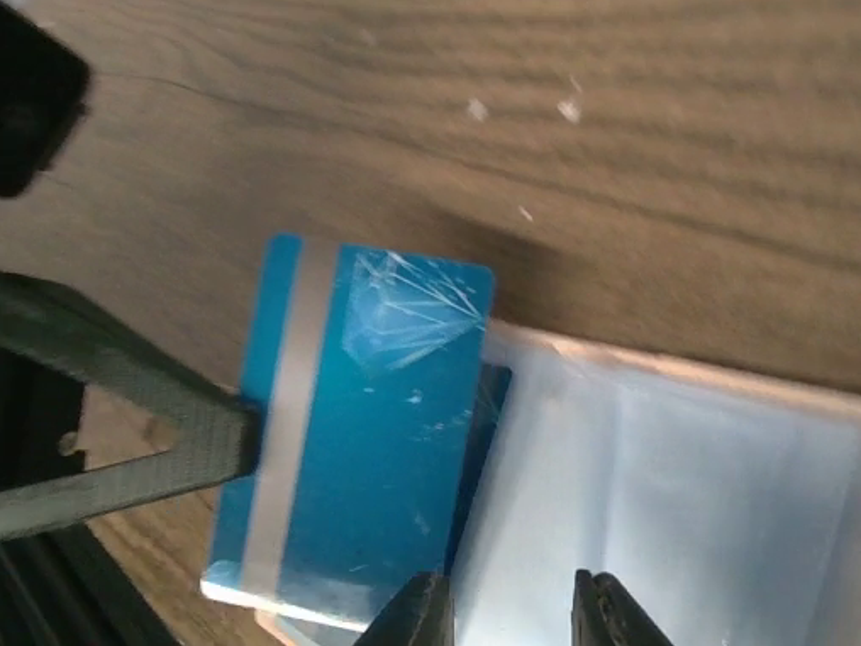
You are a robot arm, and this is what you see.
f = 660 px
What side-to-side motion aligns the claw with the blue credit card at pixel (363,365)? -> 3.3 centimetres to the left, more or less.
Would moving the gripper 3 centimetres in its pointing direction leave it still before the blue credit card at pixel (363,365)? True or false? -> true
